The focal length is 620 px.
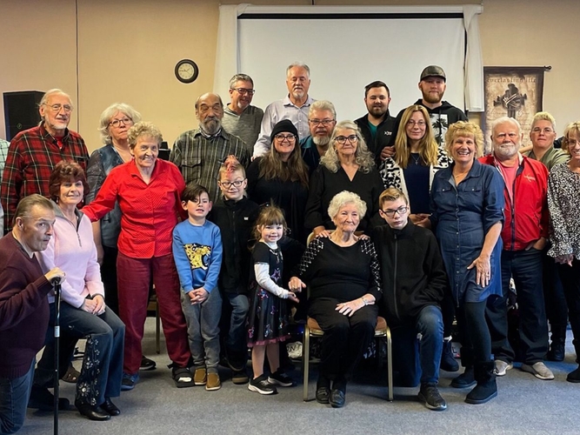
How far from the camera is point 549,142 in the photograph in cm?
422

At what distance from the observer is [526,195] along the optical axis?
12.2 feet

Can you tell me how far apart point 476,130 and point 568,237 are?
84cm

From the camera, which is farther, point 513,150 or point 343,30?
point 343,30

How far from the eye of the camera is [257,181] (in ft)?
12.5

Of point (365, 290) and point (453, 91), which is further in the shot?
point (453, 91)

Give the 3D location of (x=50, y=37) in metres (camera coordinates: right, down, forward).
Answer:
(-2.66, -2.00, 6.84)

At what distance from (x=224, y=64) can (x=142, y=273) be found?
3.78 m

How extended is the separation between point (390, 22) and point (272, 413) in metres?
4.92

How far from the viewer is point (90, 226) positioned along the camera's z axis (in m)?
3.16

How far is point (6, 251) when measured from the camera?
2.54 m

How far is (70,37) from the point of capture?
269 inches

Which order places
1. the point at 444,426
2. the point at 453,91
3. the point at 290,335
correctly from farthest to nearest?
the point at 453,91, the point at 290,335, the point at 444,426

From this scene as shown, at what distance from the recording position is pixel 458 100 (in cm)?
673

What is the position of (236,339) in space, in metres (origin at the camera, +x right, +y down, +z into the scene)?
(-0.31, 0.70, 3.56)

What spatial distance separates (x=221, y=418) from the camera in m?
3.07

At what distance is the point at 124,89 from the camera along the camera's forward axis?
6920mm

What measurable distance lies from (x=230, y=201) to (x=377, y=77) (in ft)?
12.4

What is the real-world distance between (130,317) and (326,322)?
1.10 meters

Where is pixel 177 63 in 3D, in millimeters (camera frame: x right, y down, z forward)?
(-1256, -1728, 6914)

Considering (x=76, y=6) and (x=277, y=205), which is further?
(x=76, y=6)

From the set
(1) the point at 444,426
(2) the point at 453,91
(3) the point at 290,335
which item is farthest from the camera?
(2) the point at 453,91

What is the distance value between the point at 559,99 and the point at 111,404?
595 cm
